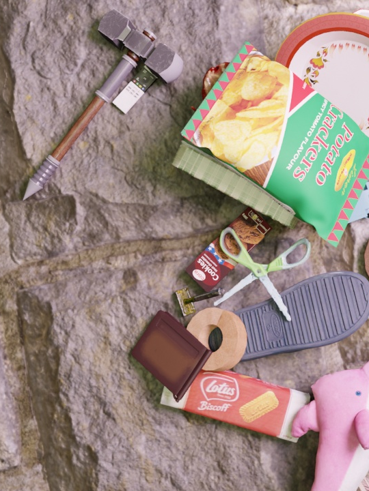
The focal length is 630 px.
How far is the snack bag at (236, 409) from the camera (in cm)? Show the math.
Edge pixels: (160, 399), (297, 438)
True size ≈ 22.0 cm
Size in the image = √((297 − 160)² + (438 − 399)²) = 142 px
Depth = focal length × true size ÷ size in the image = 630 × 22.0 ÷ 142 = 97.6 cm
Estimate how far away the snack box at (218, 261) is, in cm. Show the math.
Edge pixels: (196, 282), (262, 216)
True size ≈ 14.6 cm
Size in the image = √((262 − 196)² + (282 − 216)²) = 93 px
Depth = focal length × true size ÷ size in the image = 630 × 14.6 ÷ 93 = 98.9 cm
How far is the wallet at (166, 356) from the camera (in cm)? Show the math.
Edge pixels: (143, 331), (194, 378)
True size ≈ 10.6 cm
Size in the image = √((194 − 143)² + (378 − 331)²) = 69 px
Depth = focal length × true size ÷ size in the image = 630 × 10.6 ÷ 69 = 96.8 cm
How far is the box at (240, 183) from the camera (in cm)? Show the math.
Edge pixels: (177, 151), (295, 218)
True size ≈ 20.4 cm
Size in the image = √((295 − 177)² + (218 − 151)²) = 136 px
Depth = focal length × true size ÷ size in the image = 630 × 20.4 ÷ 136 = 94.5 cm
